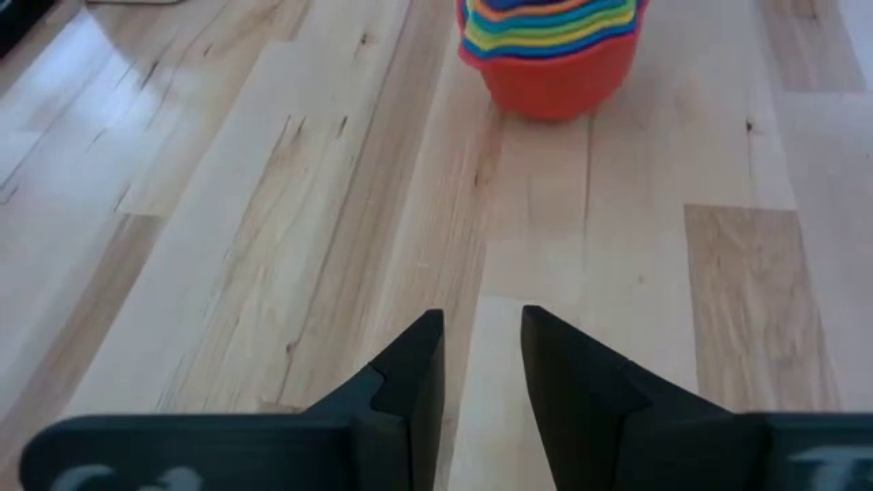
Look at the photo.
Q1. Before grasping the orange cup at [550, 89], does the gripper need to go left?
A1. nope

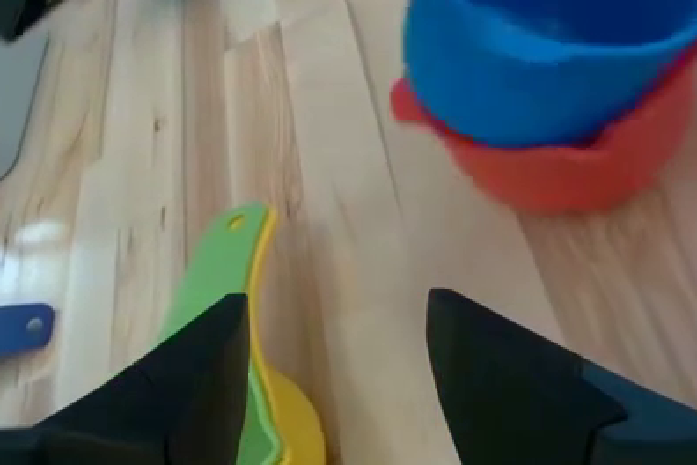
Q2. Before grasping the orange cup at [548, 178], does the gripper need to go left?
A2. nope

